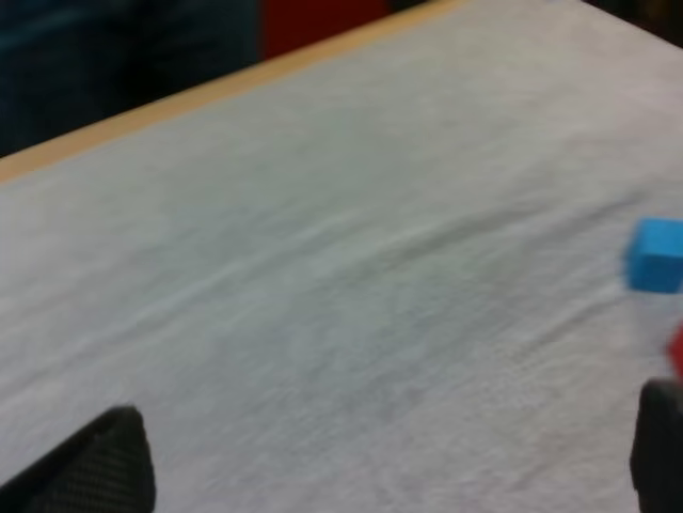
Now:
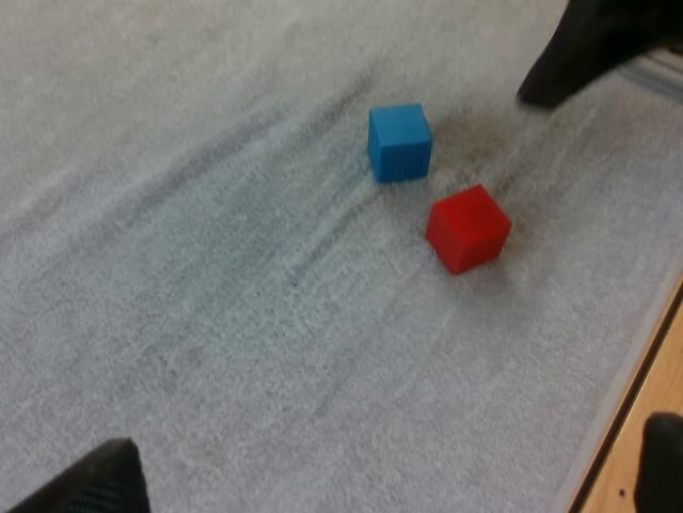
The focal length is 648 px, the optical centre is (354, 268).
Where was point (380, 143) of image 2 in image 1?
[645, 251]
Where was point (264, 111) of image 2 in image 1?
[531, 200]
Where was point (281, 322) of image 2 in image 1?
[498, 391]
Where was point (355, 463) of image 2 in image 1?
out of view
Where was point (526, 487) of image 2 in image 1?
out of view
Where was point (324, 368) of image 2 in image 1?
[534, 445]
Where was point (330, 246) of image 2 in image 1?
[565, 334]
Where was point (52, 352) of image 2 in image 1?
[303, 354]
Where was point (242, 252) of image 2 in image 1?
[480, 317]
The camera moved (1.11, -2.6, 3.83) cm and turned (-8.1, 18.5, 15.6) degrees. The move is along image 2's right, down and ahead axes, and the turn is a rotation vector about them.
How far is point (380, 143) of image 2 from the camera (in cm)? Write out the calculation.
In image 1: (645, 251)
Lens distortion: small
With the camera's turn undone = (645, 251) rotated by (8.1, -18.5, -15.6) degrees = (398, 118)
Shift in y = 118 − 143 = -25 px
Pixels from centre = 118 − 268 = -150 px
Depth = (focal length × move down − pixels from centre × move ahead) ÷ shift = (648 × (-2.6) − (-150) × 3.83) ÷ (-25) = (-1684.8 − (-574.5)) ÷ (-25) = -1110.3 ÷ (-25) = 44.4 cm
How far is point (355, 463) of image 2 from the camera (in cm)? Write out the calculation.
In image 1: out of view, so can't triangulate
Depth by eye ≈ 36.7 cm
